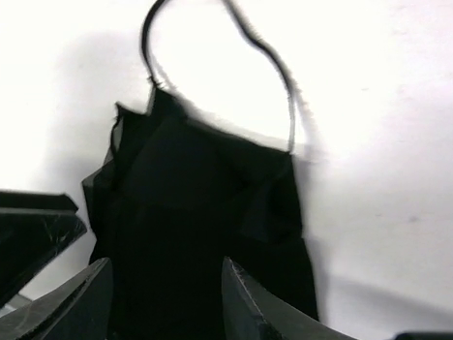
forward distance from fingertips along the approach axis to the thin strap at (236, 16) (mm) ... 144
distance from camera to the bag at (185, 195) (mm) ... 211
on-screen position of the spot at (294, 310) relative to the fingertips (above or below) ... below
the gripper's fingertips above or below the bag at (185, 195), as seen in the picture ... below
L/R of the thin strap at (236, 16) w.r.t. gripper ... right
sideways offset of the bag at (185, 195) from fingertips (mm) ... right 8
